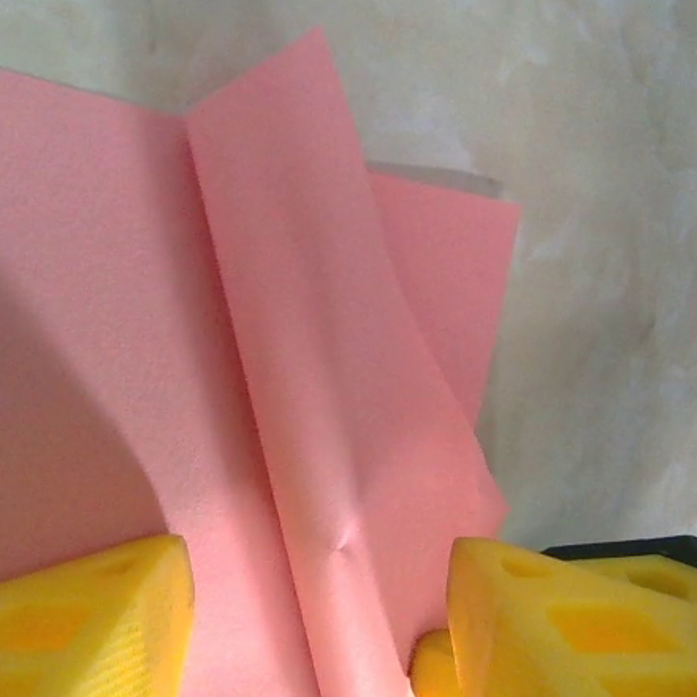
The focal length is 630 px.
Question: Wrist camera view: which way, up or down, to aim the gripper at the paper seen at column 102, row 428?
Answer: Up.

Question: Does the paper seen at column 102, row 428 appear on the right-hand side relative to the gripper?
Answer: No.

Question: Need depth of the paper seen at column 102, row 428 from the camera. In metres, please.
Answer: 0.083 metres.

